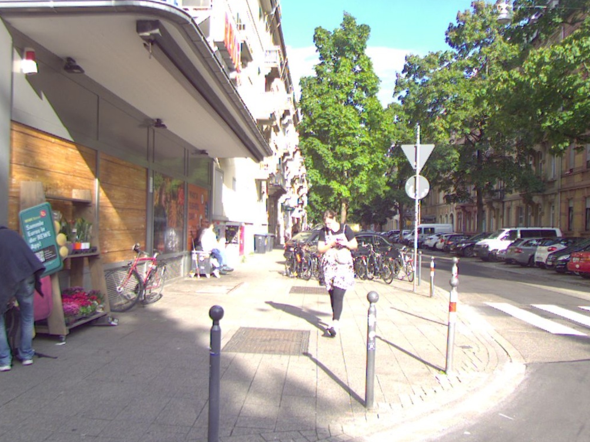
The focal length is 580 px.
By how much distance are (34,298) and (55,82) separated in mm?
3227

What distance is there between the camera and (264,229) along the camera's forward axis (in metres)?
36.1

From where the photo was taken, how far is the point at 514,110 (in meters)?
21.6

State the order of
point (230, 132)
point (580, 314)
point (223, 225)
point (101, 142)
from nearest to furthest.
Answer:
point (101, 142) < point (580, 314) < point (230, 132) < point (223, 225)

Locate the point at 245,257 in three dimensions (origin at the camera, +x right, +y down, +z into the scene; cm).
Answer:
(-207, 148, 2418)

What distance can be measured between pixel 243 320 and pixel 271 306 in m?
1.76

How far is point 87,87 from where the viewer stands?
8511 millimetres

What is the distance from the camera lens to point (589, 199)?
122 feet

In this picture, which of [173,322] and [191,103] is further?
[191,103]

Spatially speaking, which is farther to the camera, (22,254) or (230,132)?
(230,132)

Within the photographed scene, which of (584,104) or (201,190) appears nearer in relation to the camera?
(201,190)

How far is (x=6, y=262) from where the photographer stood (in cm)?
512

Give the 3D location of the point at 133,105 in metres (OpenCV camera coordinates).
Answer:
(-2.99, -2.04, 10.61)

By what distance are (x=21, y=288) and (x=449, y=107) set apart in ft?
117

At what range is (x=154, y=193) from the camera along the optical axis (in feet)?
39.9

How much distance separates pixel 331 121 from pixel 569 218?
19632mm

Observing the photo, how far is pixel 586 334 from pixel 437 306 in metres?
3.18

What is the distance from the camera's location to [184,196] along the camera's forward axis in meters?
14.8

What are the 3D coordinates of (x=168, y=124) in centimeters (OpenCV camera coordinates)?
(-280, -205, 1278)

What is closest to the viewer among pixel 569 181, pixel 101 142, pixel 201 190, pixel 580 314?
pixel 101 142

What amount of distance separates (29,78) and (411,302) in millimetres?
8218

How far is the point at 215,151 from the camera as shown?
17279mm

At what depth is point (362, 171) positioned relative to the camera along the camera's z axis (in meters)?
30.2
